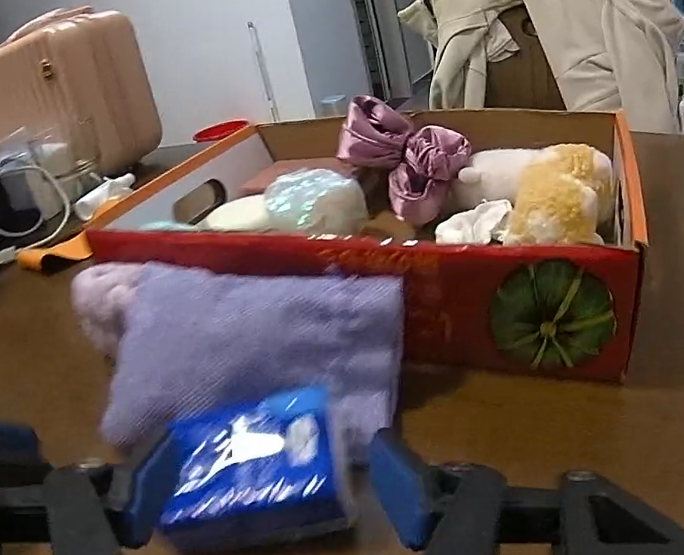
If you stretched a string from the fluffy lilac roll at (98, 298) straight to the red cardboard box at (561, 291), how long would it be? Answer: 0.242 m
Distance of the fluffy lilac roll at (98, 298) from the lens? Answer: 0.298 m
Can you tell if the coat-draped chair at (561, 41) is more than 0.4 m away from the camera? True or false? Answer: true
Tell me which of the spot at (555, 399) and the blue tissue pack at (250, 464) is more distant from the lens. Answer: the spot at (555, 399)
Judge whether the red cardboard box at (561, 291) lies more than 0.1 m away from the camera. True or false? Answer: true
